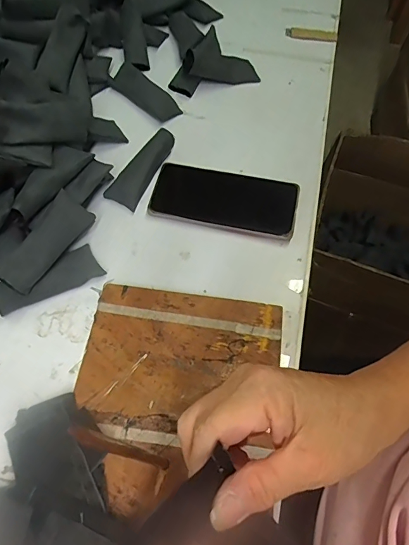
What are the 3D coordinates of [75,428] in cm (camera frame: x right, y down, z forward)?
(-10.5, 12.7, 33.1)

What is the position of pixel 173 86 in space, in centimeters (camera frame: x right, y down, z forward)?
(-4.1, -25.0, 54.8)

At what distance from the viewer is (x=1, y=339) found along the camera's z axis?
0.390 meters

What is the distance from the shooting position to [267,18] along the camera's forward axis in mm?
633

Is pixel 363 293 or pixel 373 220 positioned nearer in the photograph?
pixel 363 293

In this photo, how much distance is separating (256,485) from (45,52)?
537 millimetres

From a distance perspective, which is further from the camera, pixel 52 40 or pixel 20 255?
pixel 52 40

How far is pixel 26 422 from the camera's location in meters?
0.342

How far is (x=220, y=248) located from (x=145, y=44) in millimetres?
340

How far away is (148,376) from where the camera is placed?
0.362 meters

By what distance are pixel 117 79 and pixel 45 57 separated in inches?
3.56

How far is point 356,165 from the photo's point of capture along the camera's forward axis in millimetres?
995

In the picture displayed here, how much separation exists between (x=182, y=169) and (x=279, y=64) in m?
0.245

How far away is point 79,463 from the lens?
0.318m

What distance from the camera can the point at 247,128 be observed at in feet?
1.790

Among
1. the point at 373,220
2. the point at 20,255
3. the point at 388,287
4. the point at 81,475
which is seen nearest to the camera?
the point at 81,475

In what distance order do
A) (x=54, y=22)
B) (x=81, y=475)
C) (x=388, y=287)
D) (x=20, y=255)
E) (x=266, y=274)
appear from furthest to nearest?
(x=388, y=287) > (x=54, y=22) > (x=266, y=274) > (x=20, y=255) > (x=81, y=475)

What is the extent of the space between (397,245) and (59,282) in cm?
90.5

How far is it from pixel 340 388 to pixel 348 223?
3.042 feet

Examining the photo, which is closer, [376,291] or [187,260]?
[187,260]

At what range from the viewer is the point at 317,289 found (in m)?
0.826

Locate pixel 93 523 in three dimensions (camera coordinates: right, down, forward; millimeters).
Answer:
(-80, 181, 294)

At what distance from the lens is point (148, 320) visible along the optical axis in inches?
15.26
